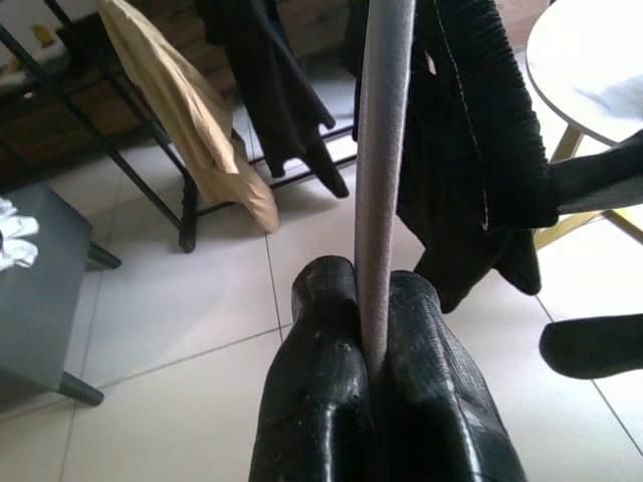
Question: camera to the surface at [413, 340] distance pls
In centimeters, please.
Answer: around 6.4cm

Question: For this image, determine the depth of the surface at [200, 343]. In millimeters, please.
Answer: around 1005mm

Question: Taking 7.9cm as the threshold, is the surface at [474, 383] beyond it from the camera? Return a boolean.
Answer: false

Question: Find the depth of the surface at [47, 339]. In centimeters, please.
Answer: around 88.8cm

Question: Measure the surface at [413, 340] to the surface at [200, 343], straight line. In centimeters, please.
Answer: around 101.7cm

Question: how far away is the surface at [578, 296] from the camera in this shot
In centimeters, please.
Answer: around 81.7cm

